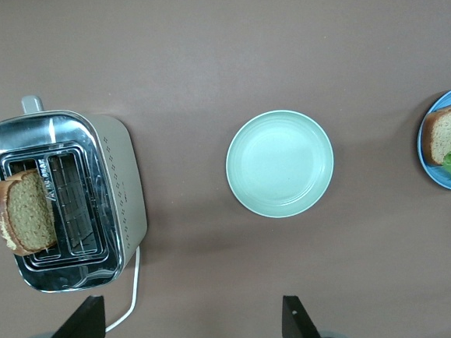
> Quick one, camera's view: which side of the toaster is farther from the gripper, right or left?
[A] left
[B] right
[A]
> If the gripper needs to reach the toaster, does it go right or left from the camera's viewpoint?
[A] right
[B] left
[B]
